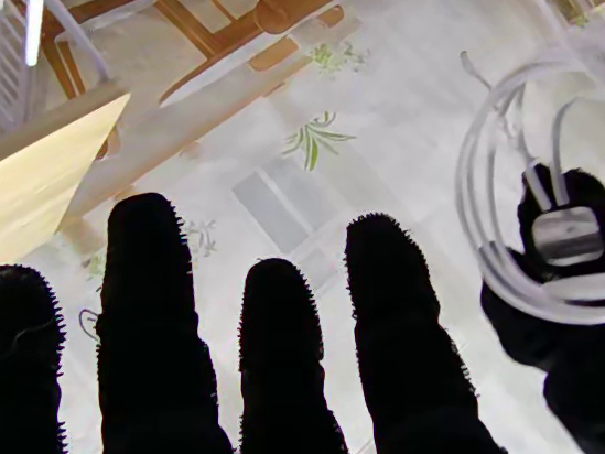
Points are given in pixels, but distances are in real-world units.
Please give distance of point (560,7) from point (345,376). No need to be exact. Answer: 60 cm.
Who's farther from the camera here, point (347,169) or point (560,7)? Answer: Point (560,7).
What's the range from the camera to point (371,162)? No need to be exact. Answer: 70 cm.
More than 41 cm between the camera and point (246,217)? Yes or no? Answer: Yes.
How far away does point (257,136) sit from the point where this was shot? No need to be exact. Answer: 68 cm.
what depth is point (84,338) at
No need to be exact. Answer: 60 cm.
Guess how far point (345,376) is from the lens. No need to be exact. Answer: 64 cm.
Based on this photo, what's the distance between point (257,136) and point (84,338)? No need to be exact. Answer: 28 cm.
